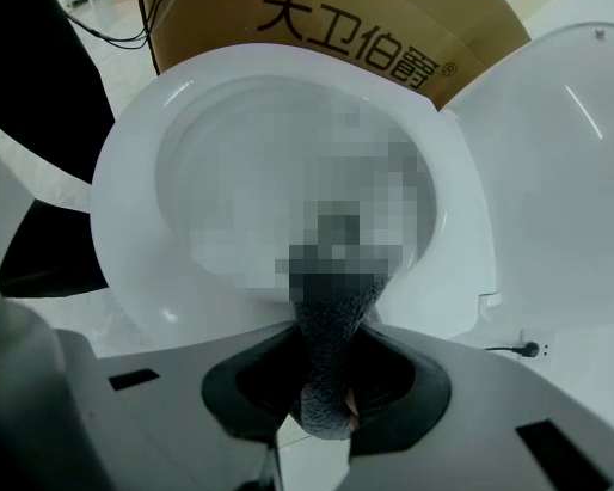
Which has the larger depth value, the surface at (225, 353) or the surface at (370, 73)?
The surface at (370, 73).

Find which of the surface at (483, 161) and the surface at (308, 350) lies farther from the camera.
The surface at (483, 161).

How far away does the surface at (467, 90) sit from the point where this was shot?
Approx. 6.2 inches.

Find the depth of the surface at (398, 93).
Approx. 7.7 inches.

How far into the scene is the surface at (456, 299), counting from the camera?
Approx. 6.0 inches.

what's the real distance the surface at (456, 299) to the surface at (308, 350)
Approx. 6.7 inches.

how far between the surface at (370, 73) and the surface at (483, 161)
Approx. 8.3 inches.

